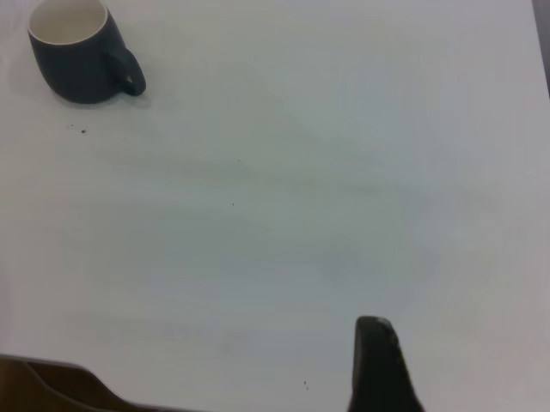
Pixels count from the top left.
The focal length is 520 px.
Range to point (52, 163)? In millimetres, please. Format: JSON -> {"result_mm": 548}
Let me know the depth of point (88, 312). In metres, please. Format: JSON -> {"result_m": 0.47}
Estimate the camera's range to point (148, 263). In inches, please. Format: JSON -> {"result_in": 19}
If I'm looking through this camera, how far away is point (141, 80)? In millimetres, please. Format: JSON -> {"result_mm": 572}
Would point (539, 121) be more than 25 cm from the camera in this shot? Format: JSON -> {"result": true}
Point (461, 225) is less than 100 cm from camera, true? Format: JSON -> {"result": true}
